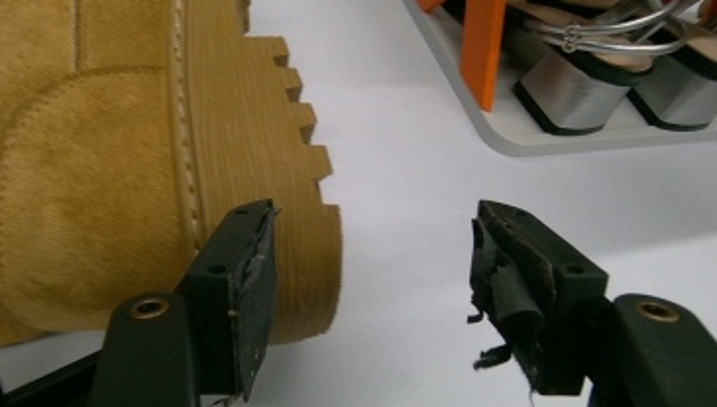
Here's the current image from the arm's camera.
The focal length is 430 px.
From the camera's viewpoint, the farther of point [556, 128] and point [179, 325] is point [556, 128].
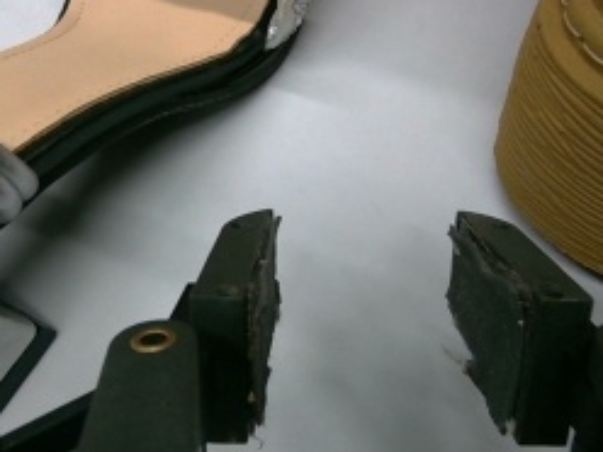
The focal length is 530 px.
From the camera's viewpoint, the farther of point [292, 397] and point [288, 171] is point [288, 171].
